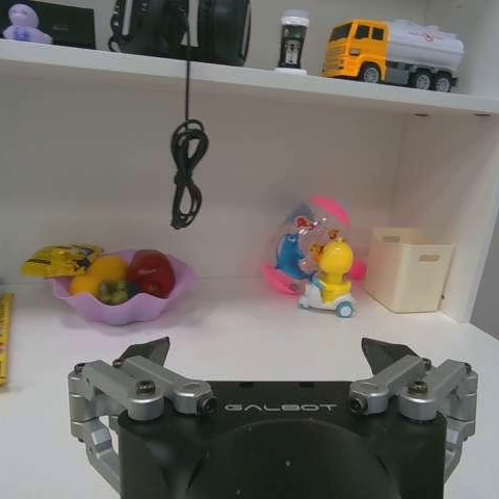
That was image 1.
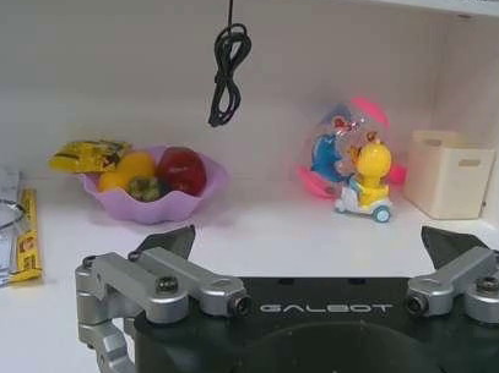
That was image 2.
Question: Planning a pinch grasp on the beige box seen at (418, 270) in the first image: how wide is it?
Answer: The beige box seen at (418, 270) in the first image: about 5.2 inches.

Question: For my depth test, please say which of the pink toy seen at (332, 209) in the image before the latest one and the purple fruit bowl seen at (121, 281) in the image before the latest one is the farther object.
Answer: I'd go with the pink toy.

